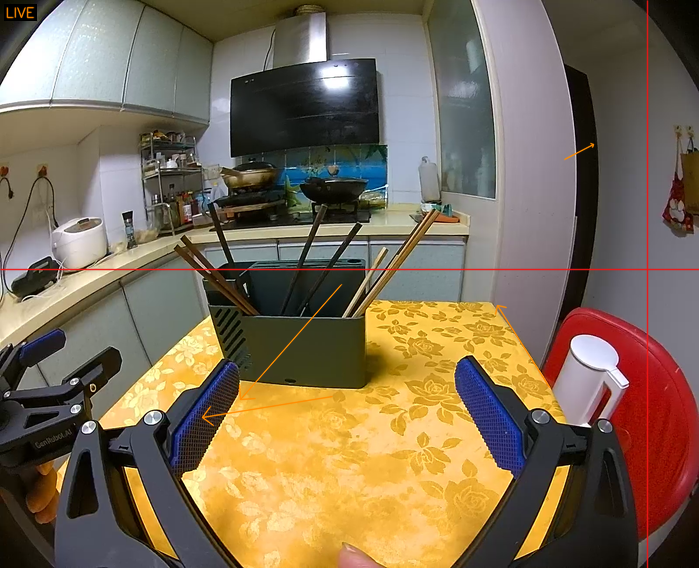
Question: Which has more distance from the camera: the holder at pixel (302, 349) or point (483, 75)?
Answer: Point (483, 75) is further.

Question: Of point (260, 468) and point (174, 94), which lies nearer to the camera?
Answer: Point (260, 468).

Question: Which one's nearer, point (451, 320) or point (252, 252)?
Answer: Point (451, 320) sits closer.

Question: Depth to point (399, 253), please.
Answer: Roughly 290 mm.

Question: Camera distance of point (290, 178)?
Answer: Maybe 1478 mm.

